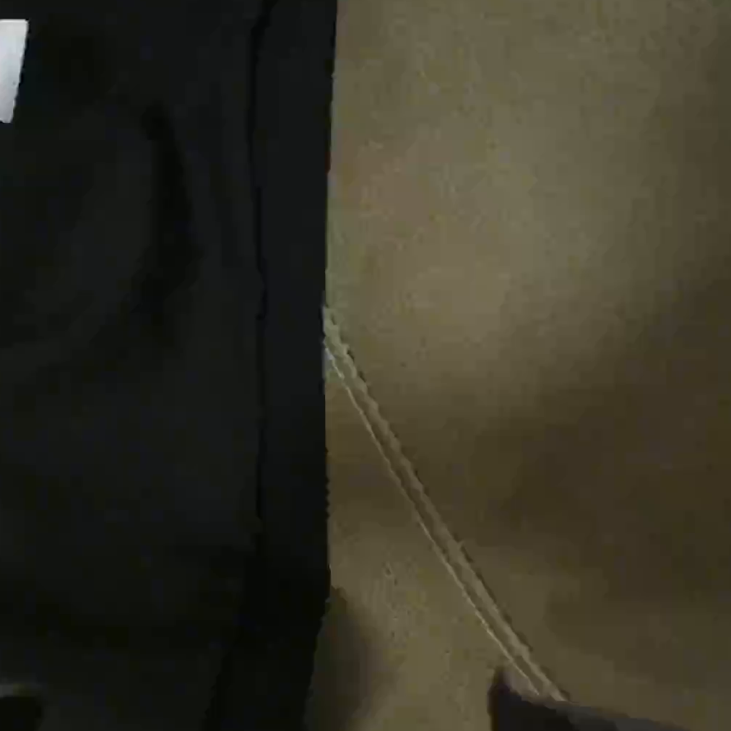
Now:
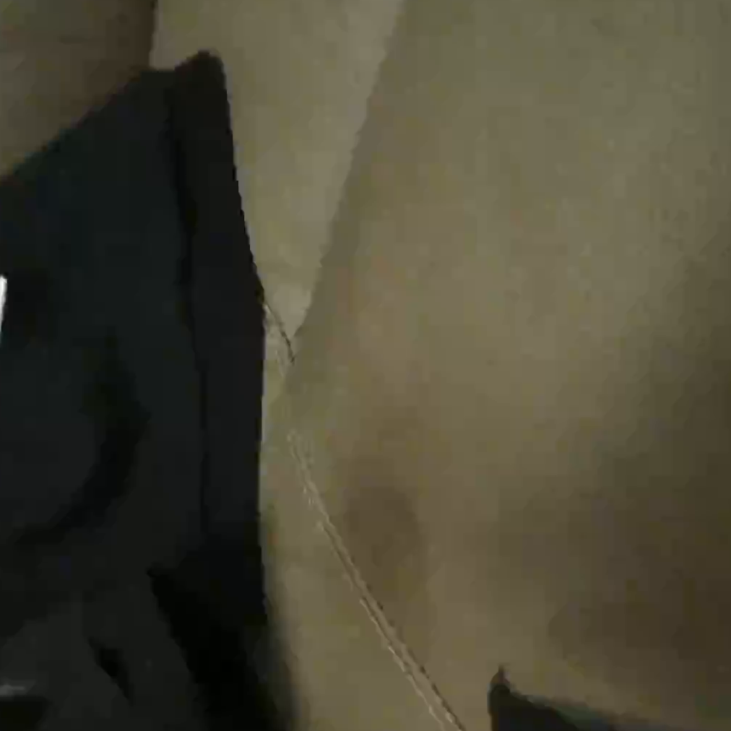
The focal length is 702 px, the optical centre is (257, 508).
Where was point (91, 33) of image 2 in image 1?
out of view
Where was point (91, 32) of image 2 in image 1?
out of view
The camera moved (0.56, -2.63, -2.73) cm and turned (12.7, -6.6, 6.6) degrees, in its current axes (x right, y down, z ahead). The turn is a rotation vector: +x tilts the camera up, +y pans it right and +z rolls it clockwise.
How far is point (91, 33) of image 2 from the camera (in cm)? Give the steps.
In image 1: out of view, so can't triangulate
Estimated depth ~ 39.6 cm
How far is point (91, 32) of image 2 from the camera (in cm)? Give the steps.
In image 1: out of view, so can't triangulate
Estimated depth ~ 39.6 cm
